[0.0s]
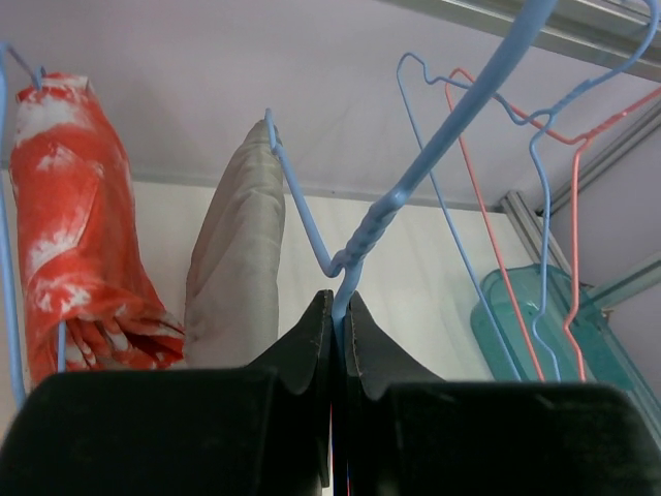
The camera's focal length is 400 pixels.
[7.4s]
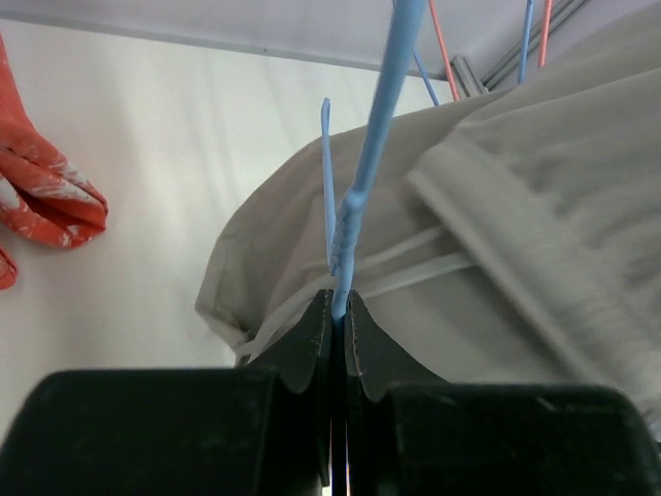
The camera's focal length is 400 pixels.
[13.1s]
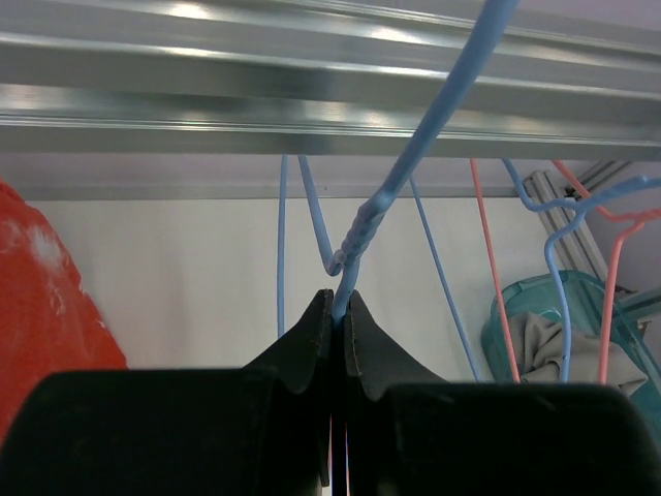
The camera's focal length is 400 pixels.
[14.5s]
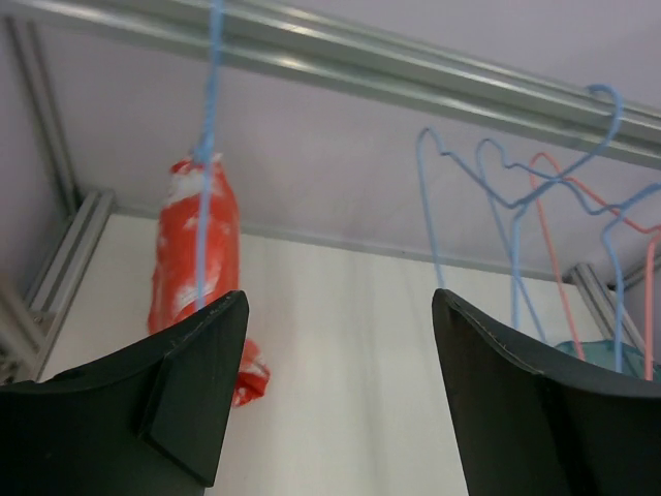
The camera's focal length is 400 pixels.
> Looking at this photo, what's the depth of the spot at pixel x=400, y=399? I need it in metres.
The spot at pixel x=400, y=399 appears at a camera distance of 0.628m.
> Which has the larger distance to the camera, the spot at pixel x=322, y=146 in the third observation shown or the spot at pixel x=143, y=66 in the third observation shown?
Checking the spot at pixel x=322, y=146 in the third observation shown against the spot at pixel x=143, y=66 in the third observation shown, the farther from the camera turns out to be the spot at pixel x=322, y=146 in the third observation shown.
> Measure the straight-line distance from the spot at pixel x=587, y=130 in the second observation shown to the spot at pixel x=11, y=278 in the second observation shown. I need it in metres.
As the crow flies, the spot at pixel x=587, y=130 in the second observation shown to the spot at pixel x=11, y=278 in the second observation shown is 0.419m.
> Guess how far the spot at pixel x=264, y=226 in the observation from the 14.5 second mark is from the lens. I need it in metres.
Judging by eye, the spot at pixel x=264, y=226 in the observation from the 14.5 second mark is 0.771m from the camera.
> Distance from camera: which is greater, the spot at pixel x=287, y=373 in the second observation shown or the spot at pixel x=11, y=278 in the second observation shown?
Comparing the spot at pixel x=11, y=278 in the second observation shown and the spot at pixel x=287, y=373 in the second observation shown, the more distant object is the spot at pixel x=11, y=278 in the second observation shown.
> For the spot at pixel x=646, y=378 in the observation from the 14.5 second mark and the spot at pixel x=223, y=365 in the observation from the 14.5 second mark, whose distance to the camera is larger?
Comparing the spot at pixel x=223, y=365 in the observation from the 14.5 second mark and the spot at pixel x=646, y=378 in the observation from the 14.5 second mark, the more distant object is the spot at pixel x=646, y=378 in the observation from the 14.5 second mark.
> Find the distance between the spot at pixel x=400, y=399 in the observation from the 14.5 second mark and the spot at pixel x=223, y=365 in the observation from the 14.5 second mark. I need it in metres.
The distance from the spot at pixel x=400, y=399 in the observation from the 14.5 second mark to the spot at pixel x=223, y=365 in the observation from the 14.5 second mark is 0.562m.
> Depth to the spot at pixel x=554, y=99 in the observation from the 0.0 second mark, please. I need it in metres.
The distance from the camera to the spot at pixel x=554, y=99 in the observation from the 0.0 second mark comes out to 0.711m.
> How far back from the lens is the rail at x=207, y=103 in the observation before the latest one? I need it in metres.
The camera is separated from the rail at x=207, y=103 in the observation before the latest one by 0.085m.
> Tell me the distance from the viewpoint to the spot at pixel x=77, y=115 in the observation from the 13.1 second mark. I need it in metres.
The spot at pixel x=77, y=115 in the observation from the 13.1 second mark sits 0.079m from the camera.
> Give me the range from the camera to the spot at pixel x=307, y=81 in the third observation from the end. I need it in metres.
The camera sees the spot at pixel x=307, y=81 in the third observation from the end at a depth of 0.682m.
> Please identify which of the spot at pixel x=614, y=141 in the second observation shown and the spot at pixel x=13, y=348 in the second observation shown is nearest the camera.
The spot at pixel x=614, y=141 in the second observation shown and the spot at pixel x=13, y=348 in the second observation shown differ in depth, and the closer of them is the spot at pixel x=614, y=141 in the second observation shown.
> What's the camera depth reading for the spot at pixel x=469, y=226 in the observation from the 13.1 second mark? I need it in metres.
Looking through the camera, the spot at pixel x=469, y=226 in the observation from the 13.1 second mark is about 0.732m away.
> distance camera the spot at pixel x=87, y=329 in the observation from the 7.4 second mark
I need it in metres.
From the lens, the spot at pixel x=87, y=329 in the observation from the 7.4 second mark is about 0.401m away.
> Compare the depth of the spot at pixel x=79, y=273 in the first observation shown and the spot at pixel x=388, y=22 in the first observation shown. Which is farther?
Of the pair the spot at pixel x=79, y=273 in the first observation shown and the spot at pixel x=388, y=22 in the first observation shown, the one farther out is the spot at pixel x=388, y=22 in the first observation shown.
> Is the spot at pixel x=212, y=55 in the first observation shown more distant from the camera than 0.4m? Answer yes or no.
Yes.
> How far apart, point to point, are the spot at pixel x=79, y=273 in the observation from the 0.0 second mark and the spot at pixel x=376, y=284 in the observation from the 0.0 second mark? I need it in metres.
The vector from the spot at pixel x=79, y=273 in the observation from the 0.0 second mark to the spot at pixel x=376, y=284 in the observation from the 0.0 second mark has a length of 0.495m.
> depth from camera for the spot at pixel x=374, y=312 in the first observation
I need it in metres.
Measured from the camera, the spot at pixel x=374, y=312 in the first observation is 0.659m away.
